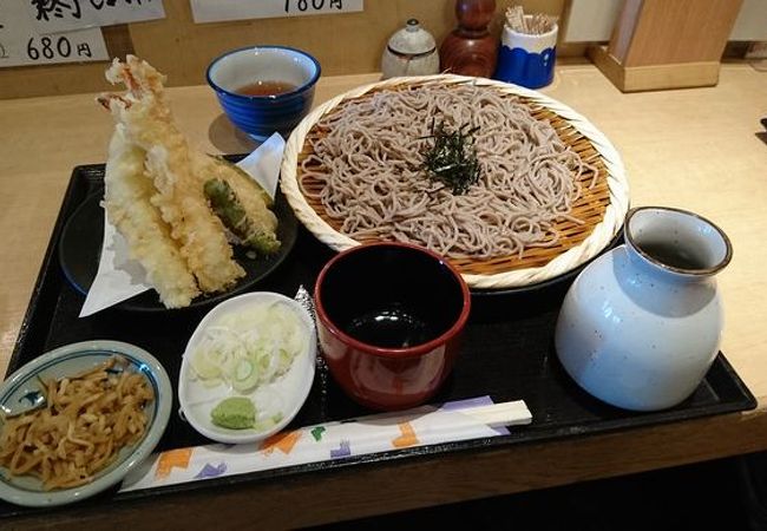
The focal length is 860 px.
Query: Ignore everything else; how wide is the red lacquer dipping cup (millimeters)? No need to be exact. Answer in JSON.
Result: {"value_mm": 85}
Query: I'm curious how long the bamboo serving basket is. (in millimeters) No need to be exact. Answer in JSON.
Result: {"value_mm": 208}
Query: Range to the white napkin under tempura (millimeters)? No need to be exact. Answer in JSON.
Result: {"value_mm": 473}
Query: Is the small white dish near (270, 391)'s width bigger than 50 millimetres? Answer in JSON.
Result: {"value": true}
